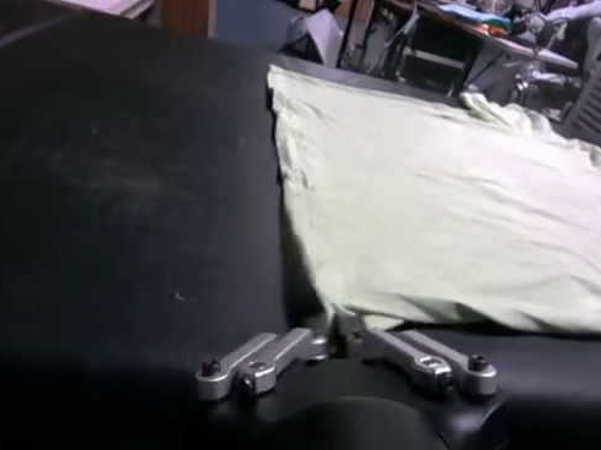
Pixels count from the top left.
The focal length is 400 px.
Query: Work out how far the surface at column 202, row 195 is from the camera's viewpoint. Measure in inches. Use a full sentence.
Result: Along the camera's viewing axis, the surface at column 202, row 195 is 11.8 inches out.
Query: Please identify which of the surface at column 564, row 86 and the surface at column 290, row 47 is nearest the camera. Use a full sentence.
Result: When the surface at column 564, row 86 and the surface at column 290, row 47 are compared by distance to the camera, the closer is the surface at column 564, row 86.
Query: How far does the camera sit from the surface at column 360, row 94, in inches? Use a full sentence.
Result: The distance between the lens and the surface at column 360, row 94 is 22.8 inches.
Query: So how far away from us is the surface at column 220, row 67 in this picture, in inches? Use a full sentence.
Result: The z-distance from the camera to the surface at column 220, row 67 is 20.9 inches.
Query: How far off is the surface at column 498, row 253 from whoever took this picture, in inches? Use a full sentence.
Result: The distance from the camera to the surface at column 498, row 253 is 12.5 inches.
Query: Need depth of the surface at column 531, row 171 from the camera. Measure in inches. Use a full sentence.
Result: The distance from the camera to the surface at column 531, row 171 is 19.6 inches.
